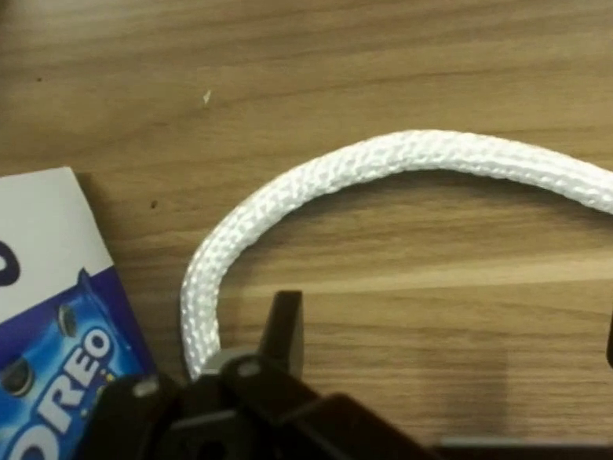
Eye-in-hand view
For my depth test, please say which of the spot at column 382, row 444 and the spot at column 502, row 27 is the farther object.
the spot at column 502, row 27
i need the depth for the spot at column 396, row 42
20.1 centimetres
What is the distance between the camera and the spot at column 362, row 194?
21.2 centimetres
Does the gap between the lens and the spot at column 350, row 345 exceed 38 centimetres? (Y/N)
N
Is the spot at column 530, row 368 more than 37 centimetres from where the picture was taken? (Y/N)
N
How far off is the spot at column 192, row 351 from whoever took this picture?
22.3 centimetres
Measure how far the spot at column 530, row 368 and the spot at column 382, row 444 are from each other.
14.7 centimetres
